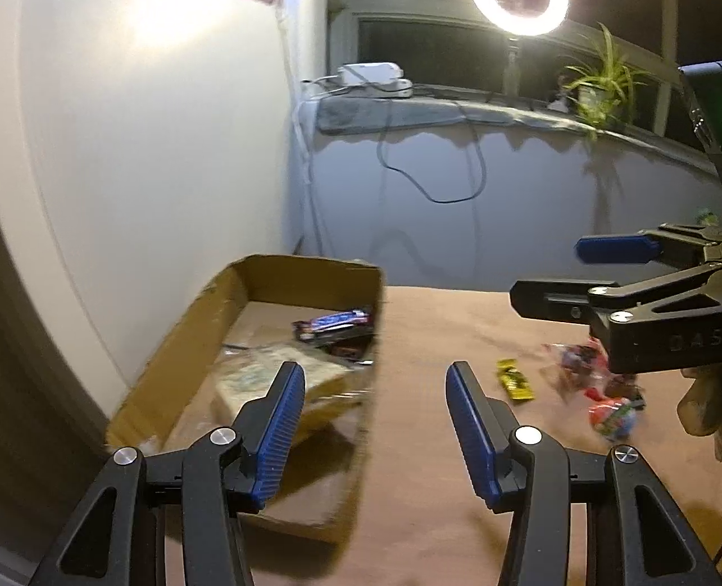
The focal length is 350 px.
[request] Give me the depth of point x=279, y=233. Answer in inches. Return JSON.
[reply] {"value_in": 25.5}
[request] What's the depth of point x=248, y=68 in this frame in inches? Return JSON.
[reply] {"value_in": 16.0}
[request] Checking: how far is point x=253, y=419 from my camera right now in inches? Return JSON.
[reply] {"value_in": 3.5}
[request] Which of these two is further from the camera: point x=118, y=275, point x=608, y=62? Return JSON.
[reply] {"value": "point x=608, y=62"}
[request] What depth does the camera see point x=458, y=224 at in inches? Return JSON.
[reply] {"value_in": 30.7}
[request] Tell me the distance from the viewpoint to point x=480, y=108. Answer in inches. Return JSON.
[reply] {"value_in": 24.2}
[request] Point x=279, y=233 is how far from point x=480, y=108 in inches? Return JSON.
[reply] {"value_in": 19.2}
